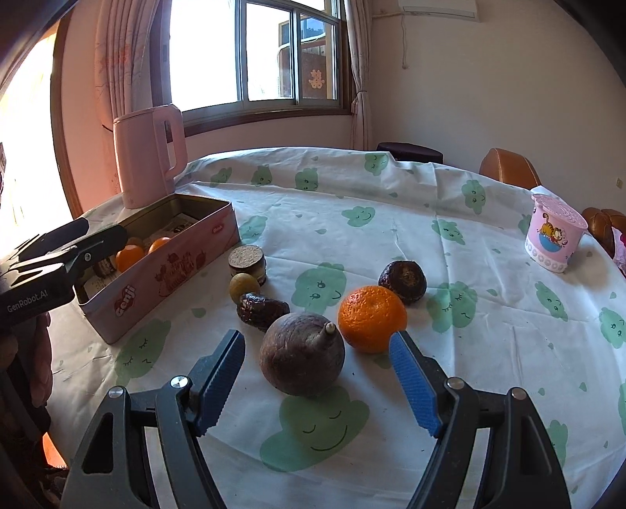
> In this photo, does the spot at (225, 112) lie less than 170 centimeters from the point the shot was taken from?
Yes
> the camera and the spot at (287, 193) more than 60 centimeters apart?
No
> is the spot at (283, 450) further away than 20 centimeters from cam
No
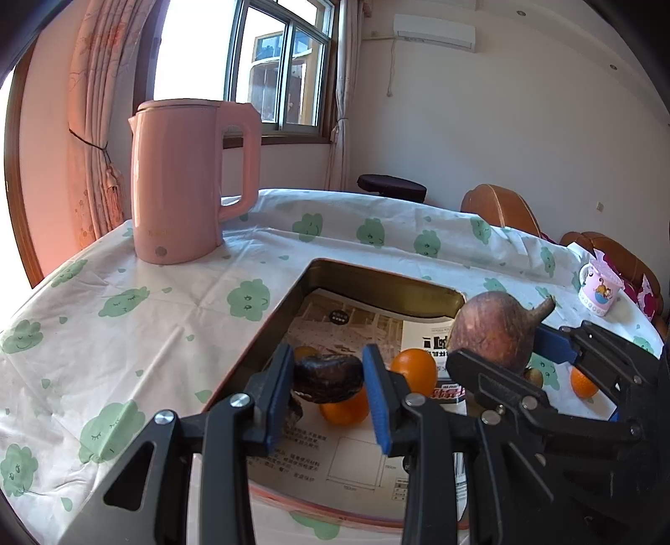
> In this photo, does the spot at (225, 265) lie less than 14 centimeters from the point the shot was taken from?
No
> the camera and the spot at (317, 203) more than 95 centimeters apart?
No
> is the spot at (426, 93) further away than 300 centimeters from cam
No
